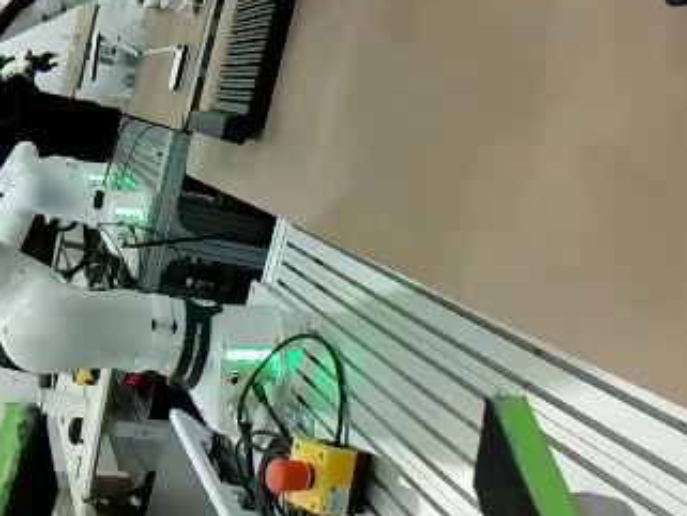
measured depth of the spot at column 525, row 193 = 0.461 m
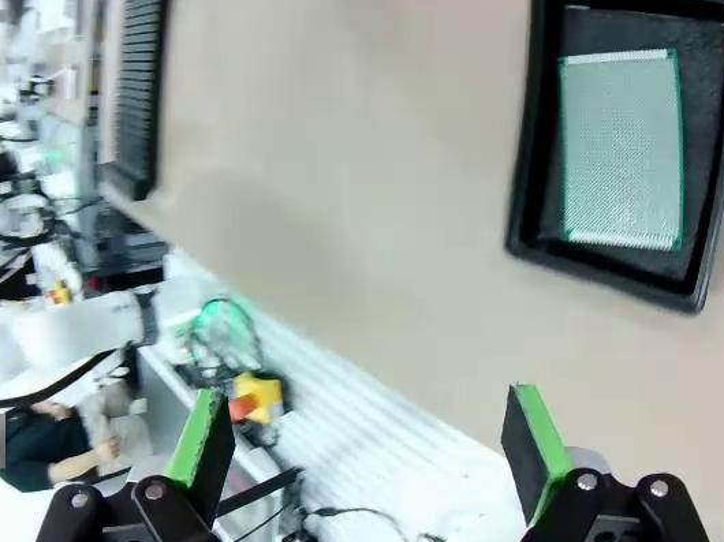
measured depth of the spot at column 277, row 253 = 0.556 m
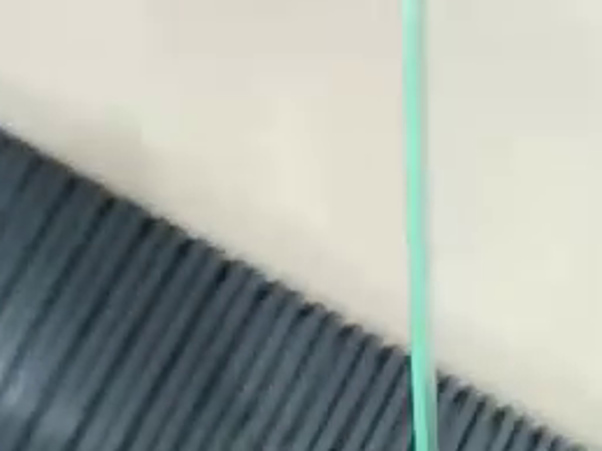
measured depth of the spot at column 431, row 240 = 0.326 m
